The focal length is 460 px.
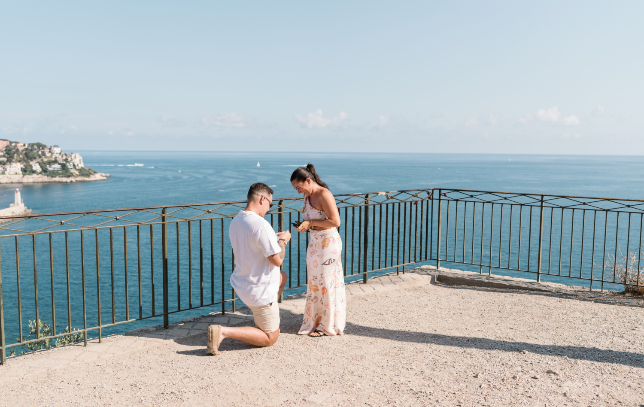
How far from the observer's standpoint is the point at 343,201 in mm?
6203

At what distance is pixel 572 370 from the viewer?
3.91m

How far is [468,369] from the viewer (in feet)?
12.9

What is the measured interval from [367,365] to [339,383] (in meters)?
0.46

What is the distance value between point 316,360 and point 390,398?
95 cm

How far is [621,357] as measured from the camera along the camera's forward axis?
422 cm

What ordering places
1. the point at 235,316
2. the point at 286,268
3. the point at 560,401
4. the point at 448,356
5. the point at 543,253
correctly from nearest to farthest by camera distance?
the point at 560,401 → the point at 448,356 → the point at 235,316 → the point at 286,268 → the point at 543,253

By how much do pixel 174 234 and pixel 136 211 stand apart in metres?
46.7

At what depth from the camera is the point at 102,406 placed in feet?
10.7

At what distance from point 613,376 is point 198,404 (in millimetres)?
3344

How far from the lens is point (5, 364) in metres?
3.98

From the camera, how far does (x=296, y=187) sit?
4582 mm

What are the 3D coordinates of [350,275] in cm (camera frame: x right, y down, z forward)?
(43, 110, 693)

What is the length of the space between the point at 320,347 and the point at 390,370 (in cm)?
82

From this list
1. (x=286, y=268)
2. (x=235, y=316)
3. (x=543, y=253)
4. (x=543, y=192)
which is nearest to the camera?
(x=235, y=316)

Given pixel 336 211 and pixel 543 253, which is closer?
pixel 336 211

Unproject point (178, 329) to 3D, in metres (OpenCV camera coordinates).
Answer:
(-1.54, 1.36, 4.91)

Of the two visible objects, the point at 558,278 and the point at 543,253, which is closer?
the point at 558,278

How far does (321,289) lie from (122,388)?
2033 millimetres

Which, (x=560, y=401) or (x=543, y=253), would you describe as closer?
(x=560, y=401)

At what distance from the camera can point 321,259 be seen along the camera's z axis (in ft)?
15.4

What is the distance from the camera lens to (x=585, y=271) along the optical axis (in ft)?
108

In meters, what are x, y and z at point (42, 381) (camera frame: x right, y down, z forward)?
(-2.26, 1.44, 3.70)
